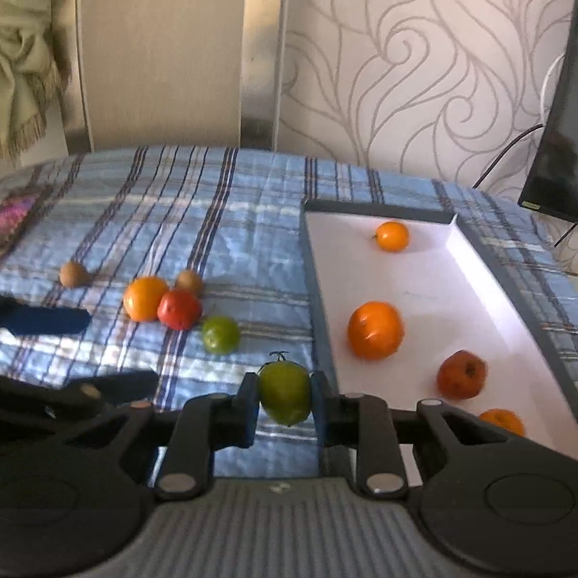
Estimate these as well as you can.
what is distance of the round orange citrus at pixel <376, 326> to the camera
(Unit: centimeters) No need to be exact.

That's 22 cm.

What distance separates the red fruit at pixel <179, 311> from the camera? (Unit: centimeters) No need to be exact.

About 24 cm.

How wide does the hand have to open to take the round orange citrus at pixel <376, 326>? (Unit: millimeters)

Maybe 38 mm.

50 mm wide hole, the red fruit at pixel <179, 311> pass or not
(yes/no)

Yes

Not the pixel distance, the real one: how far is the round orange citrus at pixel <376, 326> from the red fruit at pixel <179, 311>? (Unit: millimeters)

approx 133 mm

